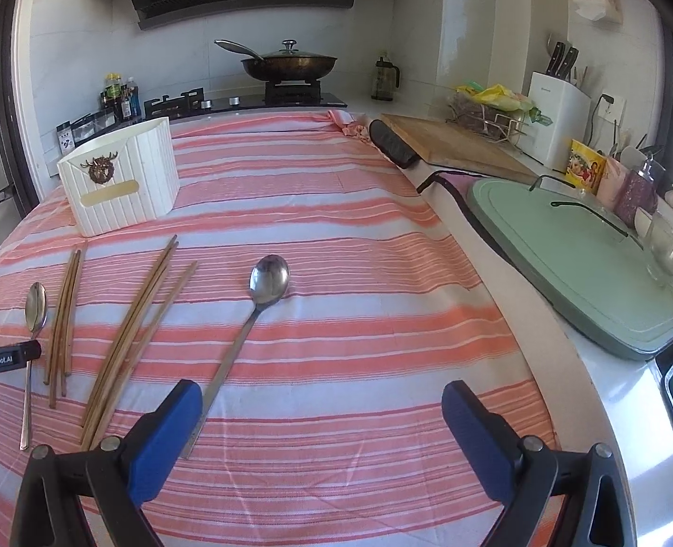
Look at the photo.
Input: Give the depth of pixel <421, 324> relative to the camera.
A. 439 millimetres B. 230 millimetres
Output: B.
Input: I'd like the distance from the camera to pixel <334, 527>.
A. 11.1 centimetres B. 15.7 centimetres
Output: A.
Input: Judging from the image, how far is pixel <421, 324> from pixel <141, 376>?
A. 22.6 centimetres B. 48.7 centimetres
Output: A.
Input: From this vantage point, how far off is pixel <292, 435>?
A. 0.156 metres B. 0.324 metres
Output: A.
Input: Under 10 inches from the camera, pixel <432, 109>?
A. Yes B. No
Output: B.
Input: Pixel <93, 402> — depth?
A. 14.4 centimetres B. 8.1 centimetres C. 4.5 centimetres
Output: A.
